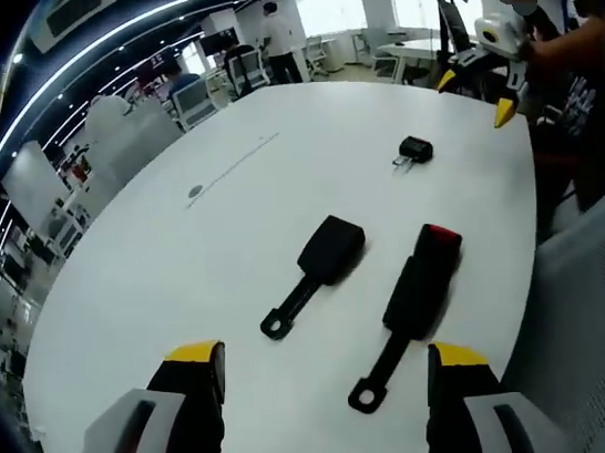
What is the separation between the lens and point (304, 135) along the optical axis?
1.684ft

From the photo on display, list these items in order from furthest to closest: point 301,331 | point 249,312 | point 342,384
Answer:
point 249,312 > point 301,331 > point 342,384

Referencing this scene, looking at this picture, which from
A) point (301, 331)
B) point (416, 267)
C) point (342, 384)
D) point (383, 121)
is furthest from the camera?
point (383, 121)

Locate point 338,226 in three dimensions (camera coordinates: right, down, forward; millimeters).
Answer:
(41, 0, 268)

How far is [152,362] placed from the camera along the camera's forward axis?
0.24 meters

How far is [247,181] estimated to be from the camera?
0.44 m

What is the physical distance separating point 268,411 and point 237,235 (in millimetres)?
248

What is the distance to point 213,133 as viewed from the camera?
73.8cm

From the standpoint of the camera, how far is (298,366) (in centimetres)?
20.2

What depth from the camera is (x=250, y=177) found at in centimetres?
45.0

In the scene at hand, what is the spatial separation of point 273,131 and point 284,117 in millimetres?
86

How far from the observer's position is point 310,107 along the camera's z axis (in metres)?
0.64

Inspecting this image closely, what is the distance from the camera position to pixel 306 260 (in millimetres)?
257

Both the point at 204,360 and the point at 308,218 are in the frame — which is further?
the point at 308,218

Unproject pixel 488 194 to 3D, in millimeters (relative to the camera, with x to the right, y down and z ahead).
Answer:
(275, -51, 268)

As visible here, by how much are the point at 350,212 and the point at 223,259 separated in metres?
0.19

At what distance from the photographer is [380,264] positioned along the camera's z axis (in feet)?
0.83

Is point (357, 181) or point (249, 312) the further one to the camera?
point (357, 181)

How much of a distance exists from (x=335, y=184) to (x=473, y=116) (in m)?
0.43

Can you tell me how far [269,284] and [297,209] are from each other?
0.12 m

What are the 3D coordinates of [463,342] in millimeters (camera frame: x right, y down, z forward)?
(152, 112, 165)

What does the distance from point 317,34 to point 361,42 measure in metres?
0.85

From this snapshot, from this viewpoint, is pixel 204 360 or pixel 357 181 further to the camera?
pixel 357 181
